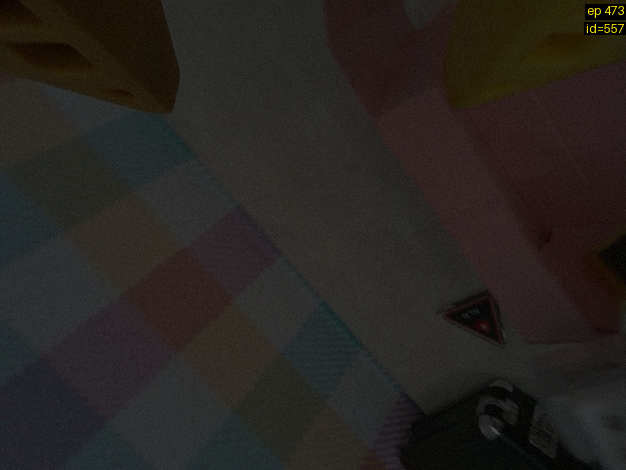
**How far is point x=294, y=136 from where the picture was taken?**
Estimated at 0.37m.

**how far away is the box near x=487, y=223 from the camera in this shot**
The depth is 0.18m.

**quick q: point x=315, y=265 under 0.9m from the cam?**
Yes.

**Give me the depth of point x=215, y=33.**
Roughly 0.36m.

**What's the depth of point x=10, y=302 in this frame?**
About 0.35m.

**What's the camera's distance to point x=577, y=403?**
0.15m, roughly.

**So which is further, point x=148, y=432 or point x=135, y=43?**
The farther one is point x=148, y=432.

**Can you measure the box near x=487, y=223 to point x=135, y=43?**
Looks like 0.16m.

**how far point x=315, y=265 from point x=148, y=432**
Close to 0.24m.

